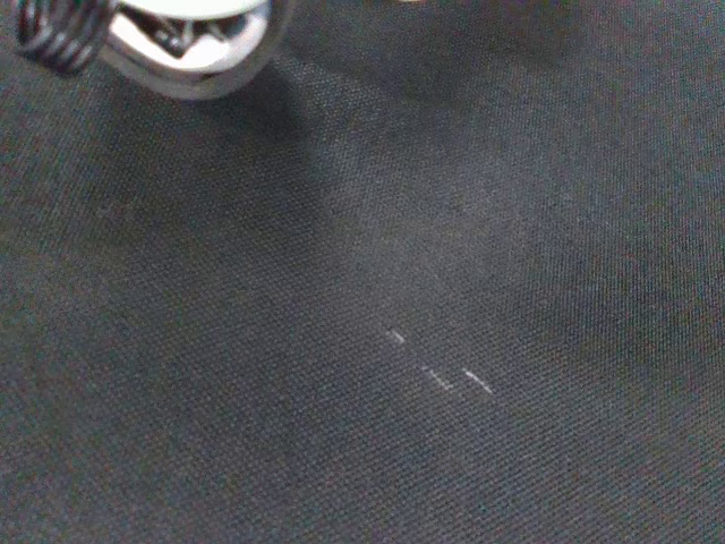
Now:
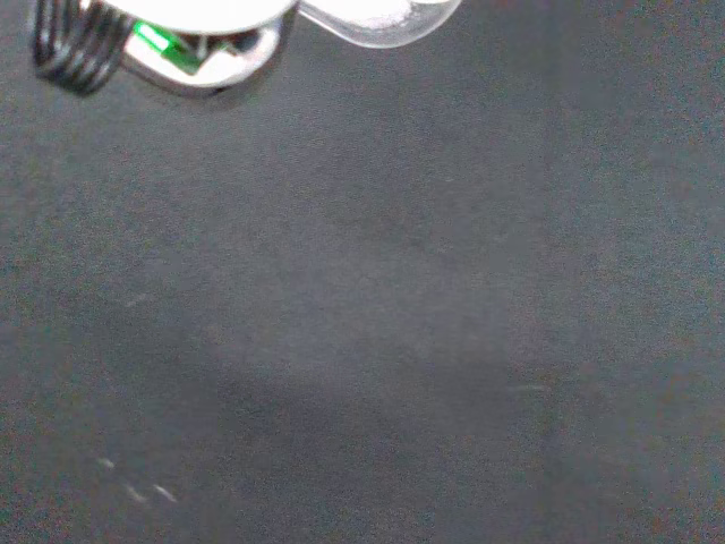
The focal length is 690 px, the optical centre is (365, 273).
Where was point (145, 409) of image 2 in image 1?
[432, 269]
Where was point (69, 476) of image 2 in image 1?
[352, 353]
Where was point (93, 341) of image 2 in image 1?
[354, 178]
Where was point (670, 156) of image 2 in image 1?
out of view
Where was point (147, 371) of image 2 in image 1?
[427, 219]
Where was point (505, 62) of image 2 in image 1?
out of view
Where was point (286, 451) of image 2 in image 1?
[619, 331]
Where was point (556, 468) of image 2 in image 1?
out of view
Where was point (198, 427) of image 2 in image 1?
[503, 295]
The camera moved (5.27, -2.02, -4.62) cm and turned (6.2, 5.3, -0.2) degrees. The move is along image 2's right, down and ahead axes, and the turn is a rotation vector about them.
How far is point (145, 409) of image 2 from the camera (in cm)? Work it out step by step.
Same point in image 1: (432, 269)
Lens distortion: small
With the camera's turn undone = (432, 269) rotated by (-6.2, -5.3, 0.2) degrees = (368, 344)
Parallax in x = 368 - 145 = 223 px
Pixels from centre = 368 - 365 = 3 px
Depth = (focal length * move right - pixels from centre * move ahead) / parallax = (690 * 5.27 - 3 * (-4.62)) / 223 = (3636.3 - (-13.86)) / 223 = 3650.16 / 223 = 16.4 cm
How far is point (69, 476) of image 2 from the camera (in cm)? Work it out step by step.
Same point in image 1: (352, 353)
Lens distortion: small
With the camera's turn undone = (352, 353) rotated by (-6.2, -5.3, 0.2) degrees = (287, 431)
Parallax in x = 287 - 69 = 218 px
Pixels from centre = 287 - 365 = -78 px
Depth = (focal length * move right - pixels from centre * move ahead) / parallax = (690 * 5.27 - (-78) * (-4.62)) / 218 = (3636.3 - 360.36) / 218 = 3275.94 / 218 = 15.0 cm
